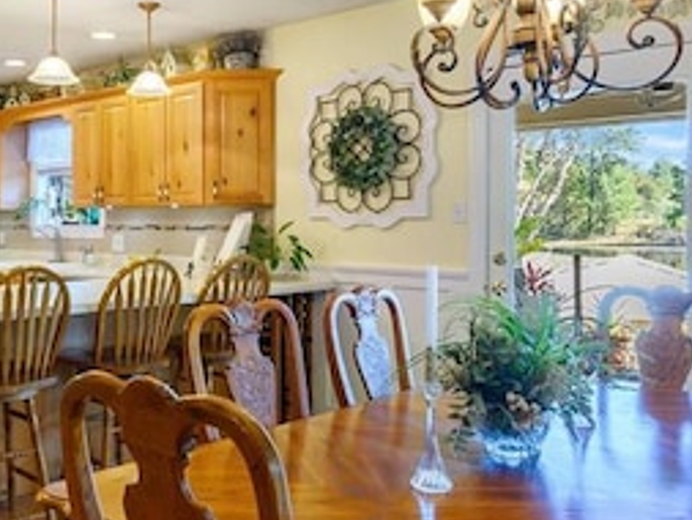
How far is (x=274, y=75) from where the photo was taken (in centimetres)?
478

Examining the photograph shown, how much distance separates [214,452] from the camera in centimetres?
182

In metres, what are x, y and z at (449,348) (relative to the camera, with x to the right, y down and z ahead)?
(0.21, 0.19, 1.86)

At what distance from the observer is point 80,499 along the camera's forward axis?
3.87 ft

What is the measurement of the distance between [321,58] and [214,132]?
76cm

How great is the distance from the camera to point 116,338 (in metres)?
3.44

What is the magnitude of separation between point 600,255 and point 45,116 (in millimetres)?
4157

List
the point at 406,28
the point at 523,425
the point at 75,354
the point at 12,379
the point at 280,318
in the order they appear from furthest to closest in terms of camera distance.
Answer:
1. the point at 406,28
2. the point at 75,354
3. the point at 12,379
4. the point at 280,318
5. the point at 523,425

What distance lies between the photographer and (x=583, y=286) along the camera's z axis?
393cm

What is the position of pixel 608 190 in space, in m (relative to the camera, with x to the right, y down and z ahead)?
(1.10, -0.32, 3.82)

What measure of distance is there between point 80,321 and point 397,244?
5.55ft

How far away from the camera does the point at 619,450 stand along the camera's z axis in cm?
210

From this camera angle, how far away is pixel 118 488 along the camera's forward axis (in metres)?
1.57

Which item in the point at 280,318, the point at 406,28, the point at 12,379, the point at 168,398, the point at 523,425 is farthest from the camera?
the point at 406,28

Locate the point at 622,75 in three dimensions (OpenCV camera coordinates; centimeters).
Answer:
(112, -79, 367)

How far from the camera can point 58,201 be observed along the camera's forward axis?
646 centimetres

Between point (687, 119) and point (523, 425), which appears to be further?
point (687, 119)

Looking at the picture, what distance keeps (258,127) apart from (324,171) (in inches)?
20.5

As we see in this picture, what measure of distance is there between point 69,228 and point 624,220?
4.16 m

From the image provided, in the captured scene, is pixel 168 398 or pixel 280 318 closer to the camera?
pixel 168 398

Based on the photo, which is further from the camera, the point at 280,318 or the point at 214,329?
the point at 214,329

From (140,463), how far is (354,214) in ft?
11.5

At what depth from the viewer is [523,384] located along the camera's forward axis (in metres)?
1.82
